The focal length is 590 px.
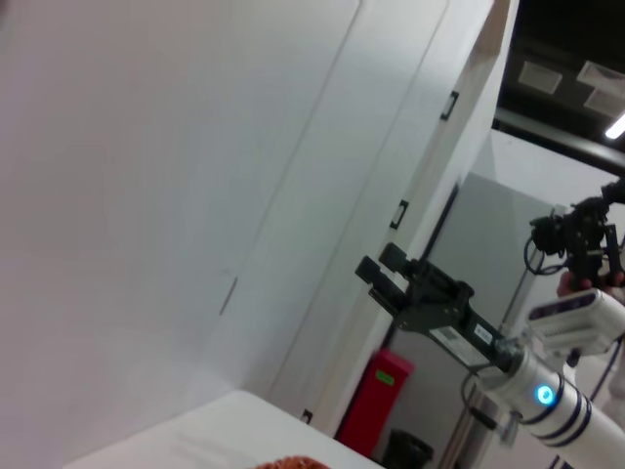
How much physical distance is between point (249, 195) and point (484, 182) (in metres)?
1.244

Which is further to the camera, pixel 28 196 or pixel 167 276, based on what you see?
pixel 167 276

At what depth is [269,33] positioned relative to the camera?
0.420 metres

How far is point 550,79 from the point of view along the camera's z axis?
2260 mm

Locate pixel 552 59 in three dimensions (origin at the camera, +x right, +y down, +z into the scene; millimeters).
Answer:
(905, -655, 2210)

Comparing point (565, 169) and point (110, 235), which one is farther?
point (565, 169)

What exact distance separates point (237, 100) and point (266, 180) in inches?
4.38

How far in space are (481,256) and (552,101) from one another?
1061 mm

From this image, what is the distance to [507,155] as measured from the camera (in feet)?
5.429

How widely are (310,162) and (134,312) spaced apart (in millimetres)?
256

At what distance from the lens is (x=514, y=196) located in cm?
160.4

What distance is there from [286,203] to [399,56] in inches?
10.51

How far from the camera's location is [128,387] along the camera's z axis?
1.463 ft

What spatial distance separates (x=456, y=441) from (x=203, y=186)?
4.295 feet

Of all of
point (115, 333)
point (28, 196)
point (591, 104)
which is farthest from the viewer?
point (591, 104)

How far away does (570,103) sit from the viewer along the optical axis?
2.312 m

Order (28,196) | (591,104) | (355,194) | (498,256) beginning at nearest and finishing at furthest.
(28,196) → (355,194) → (498,256) → (591,104)

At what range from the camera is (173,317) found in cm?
46.5

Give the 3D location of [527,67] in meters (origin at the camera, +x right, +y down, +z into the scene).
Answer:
(0.835, -0.638, 2.262)

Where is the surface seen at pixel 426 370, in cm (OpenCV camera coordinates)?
(31.1, 34.7, 154.6)

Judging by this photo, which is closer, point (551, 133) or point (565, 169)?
point (565, 169)

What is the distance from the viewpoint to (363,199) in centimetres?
82.7

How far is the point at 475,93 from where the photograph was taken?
123.4cm
